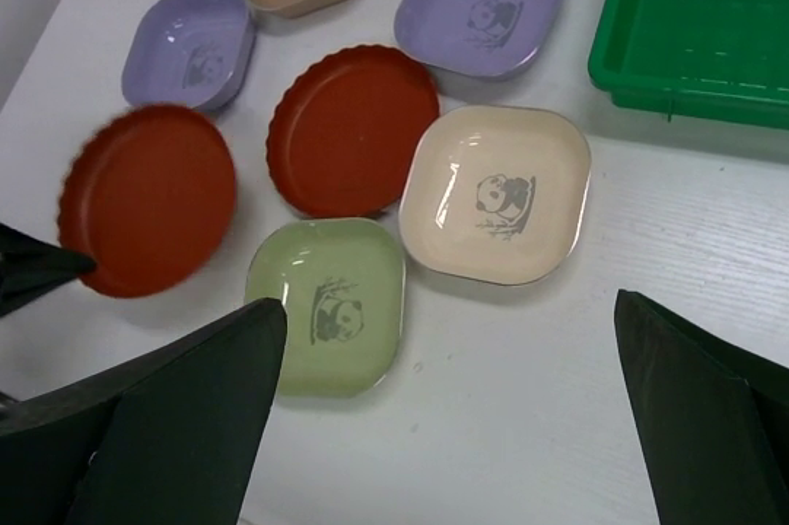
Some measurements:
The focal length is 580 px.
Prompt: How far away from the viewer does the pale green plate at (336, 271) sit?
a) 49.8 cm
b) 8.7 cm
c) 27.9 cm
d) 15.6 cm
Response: a

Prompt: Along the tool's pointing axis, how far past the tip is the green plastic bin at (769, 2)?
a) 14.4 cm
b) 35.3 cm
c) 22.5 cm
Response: b

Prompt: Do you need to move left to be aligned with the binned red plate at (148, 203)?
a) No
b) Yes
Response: b

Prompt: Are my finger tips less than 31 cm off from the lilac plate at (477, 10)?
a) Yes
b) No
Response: b

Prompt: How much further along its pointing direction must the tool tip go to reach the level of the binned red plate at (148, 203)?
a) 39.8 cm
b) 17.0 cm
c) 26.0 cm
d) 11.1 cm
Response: c

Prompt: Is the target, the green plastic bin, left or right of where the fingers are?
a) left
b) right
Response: b

